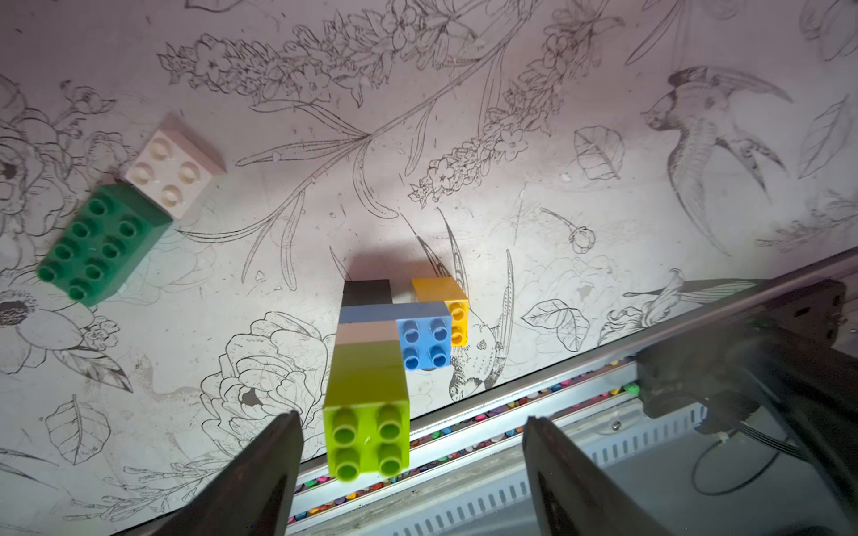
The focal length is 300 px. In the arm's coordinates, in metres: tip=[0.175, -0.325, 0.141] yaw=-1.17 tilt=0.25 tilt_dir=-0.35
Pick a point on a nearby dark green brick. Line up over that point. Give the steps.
Nearby dark green brick: at (99, 242)
Spot straight below the gripper: (403, 371)
Gap right in the picture ≈ -0.161 m
Gap up in the picture ≈ 0.039 m
Picture right, in the arm's axes = (cos(yaw), sin(yaw)) = (cos(-1.17), sin(-1.17)) = (0.390, -0.921)
Picture up, in the arm's axes = (-sin(yaw), cos(yaw)) = (0.921, 0.390)
Move = gap right × picture right + gap up × picture up = -0.161 × (0.390, -0.921) + 0.039 × (0.921, 0.390) = (-0.027, 0.163) m
New position = tip + move = (0.175, -0.325) + (-0.027, 0.163) = (0.148, -0.162) m
Length of the move = √((-0.027)² + 0.163²) = 0.165 m
Lined up before moving (within 0.02 m)? 0.165 ≥ 0.02, so no
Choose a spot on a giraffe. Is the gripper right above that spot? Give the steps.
Giraffe: at (367, 371)
Spot straight below the gripper: (403, 371)
Gap right in the picture ≈ -0.014 m
Gap up in the picture ≈ 0.000 m
Picture right, in the arm's axes = (cos(yaw), sin(yaw)) = (cos(-1.17), sin(-1.17)) = (0.390, -0.921)
Picture up, in the arm's axes = (-sin(yaw), cos(yaw)) = (0.921, 0.390)
Move = gap right × picture right + gap up × picture up = -0.014 × (0.390, -0.921) + 0.000 × (0.921, 0.390) = (-0.005, 0.013) m
New position = tip + move = (0.175, -0.325) + (-0.005, 0.013) = (0.170, -0.312) m
Length of the move = √((-0.005)² + 0.013²) = 0.014 m
Lined up (within 0.02 m)? 0.014 < 0.02, so yes
